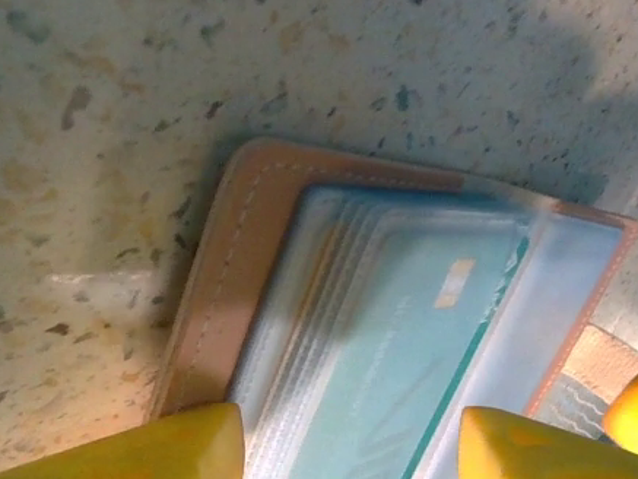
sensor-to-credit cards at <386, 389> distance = 11.6 centimetres.
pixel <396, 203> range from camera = 9.2 centimetres.
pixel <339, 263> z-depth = 9.0 centimetres.
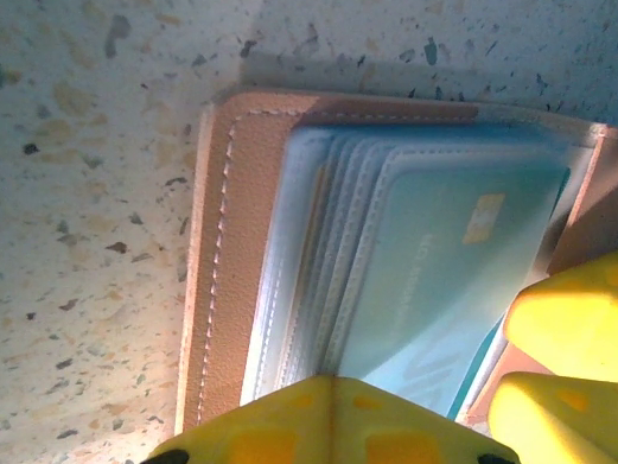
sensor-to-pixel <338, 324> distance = 8.5 centimetres.
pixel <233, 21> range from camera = 6.2 centimetres.
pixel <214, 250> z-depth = 7.5 centimetres.
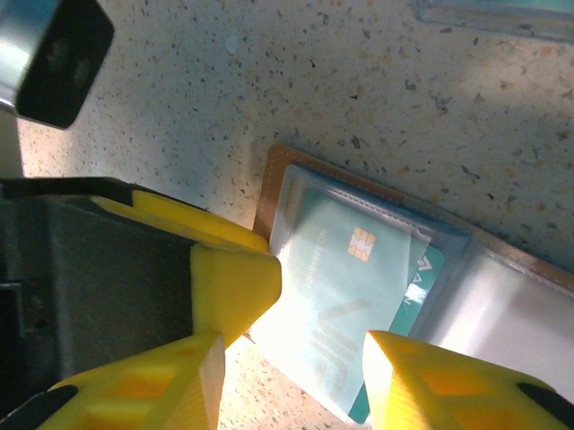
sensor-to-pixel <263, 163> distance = 15.8 centimetres.
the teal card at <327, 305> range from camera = 13.7 centimetres.
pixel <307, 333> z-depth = 14.7 centimetres.
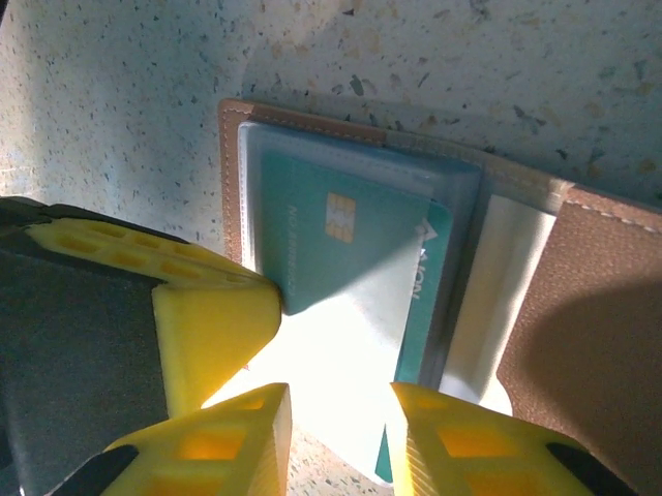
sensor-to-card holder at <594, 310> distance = 7.3 centimetres.
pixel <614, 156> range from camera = 7.1 centimetres.
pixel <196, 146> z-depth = 14.6 centimetres.
